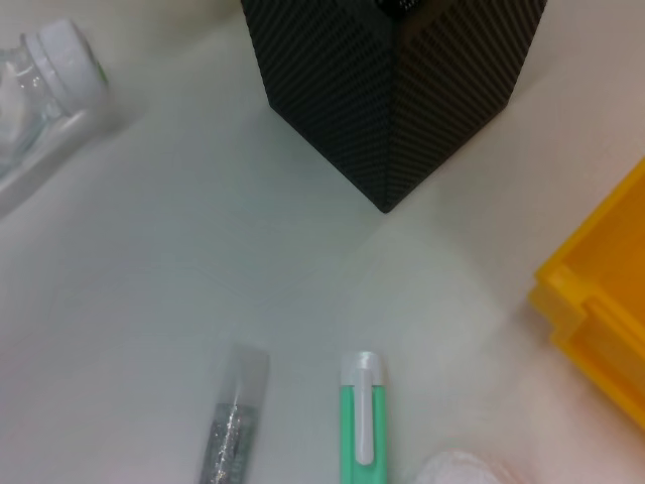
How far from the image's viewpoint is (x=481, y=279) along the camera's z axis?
0.751 feet

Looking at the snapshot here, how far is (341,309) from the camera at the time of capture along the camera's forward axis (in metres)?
0.23

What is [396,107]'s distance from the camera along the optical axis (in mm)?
173

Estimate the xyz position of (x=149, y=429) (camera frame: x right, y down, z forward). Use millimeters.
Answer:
(-63, 65, 217)

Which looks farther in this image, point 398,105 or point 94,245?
point 94,245

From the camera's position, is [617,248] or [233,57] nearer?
[617,248]

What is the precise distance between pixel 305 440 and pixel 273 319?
0.146 ft

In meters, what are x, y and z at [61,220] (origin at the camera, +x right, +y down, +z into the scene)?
(-0.107, -0.009, 0.246)

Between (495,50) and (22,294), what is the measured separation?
19.3 cm

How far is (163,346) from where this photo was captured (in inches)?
8.91

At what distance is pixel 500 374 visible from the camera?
217 mm

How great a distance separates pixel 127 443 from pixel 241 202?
98 millimetres

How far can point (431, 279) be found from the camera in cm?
23.0

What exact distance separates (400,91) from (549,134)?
0.11m

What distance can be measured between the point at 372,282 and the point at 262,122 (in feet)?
0.27

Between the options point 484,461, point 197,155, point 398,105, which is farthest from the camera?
point 197,155

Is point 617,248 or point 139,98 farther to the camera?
point 139,98

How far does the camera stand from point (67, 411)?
0.723 feet

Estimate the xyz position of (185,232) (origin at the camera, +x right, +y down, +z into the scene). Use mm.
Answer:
(-57, -4, 242)

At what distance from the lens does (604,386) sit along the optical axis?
0.643 feet

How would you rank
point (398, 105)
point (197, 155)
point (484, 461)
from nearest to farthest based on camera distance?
point (398, 105)
point (484, 461)
point (197, 155)

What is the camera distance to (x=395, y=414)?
214 mm

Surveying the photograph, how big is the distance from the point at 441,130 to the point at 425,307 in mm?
64
